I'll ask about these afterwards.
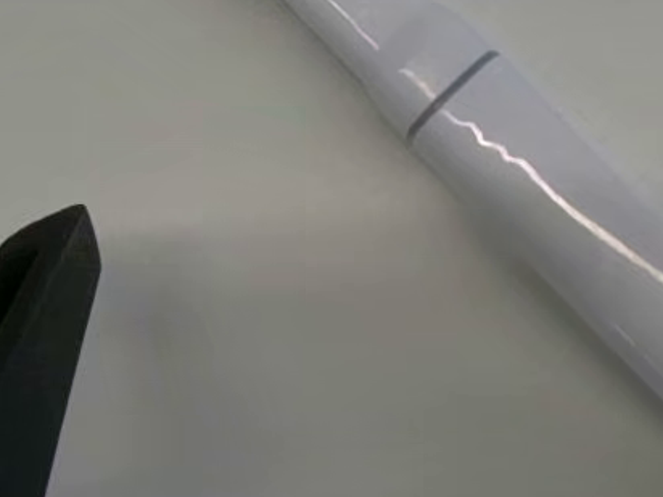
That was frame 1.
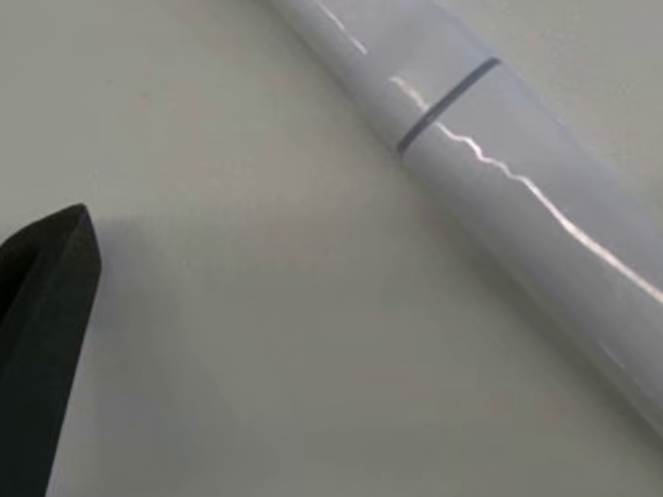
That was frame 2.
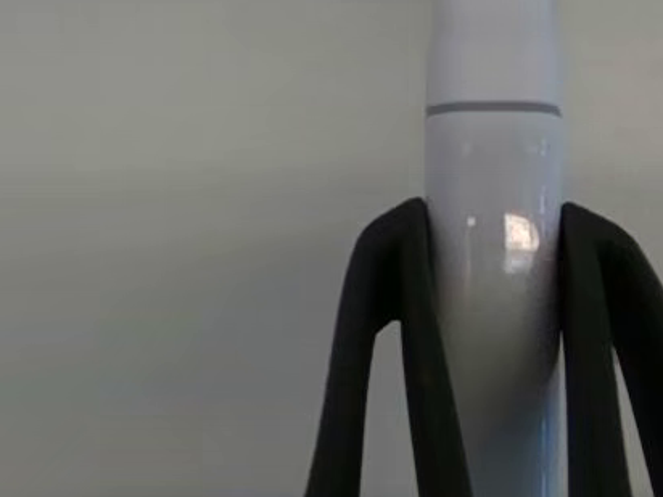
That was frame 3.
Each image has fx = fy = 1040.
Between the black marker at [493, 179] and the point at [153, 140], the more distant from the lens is the point at [153, 140].
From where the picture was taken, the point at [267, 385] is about 15.8 centimetres away.
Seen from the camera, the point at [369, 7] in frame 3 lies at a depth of 15.6 centimetres.
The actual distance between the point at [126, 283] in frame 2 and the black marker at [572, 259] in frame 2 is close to 5.9 centimetres.
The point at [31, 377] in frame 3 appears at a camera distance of 16.4 centimetres.
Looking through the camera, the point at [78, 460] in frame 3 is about 16.3 centimetres away.
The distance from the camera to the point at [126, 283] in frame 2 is 14.0 centimetres.
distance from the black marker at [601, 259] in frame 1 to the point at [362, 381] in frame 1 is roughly 3.9 centimetres
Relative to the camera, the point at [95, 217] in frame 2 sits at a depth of 14.1 centimetres.
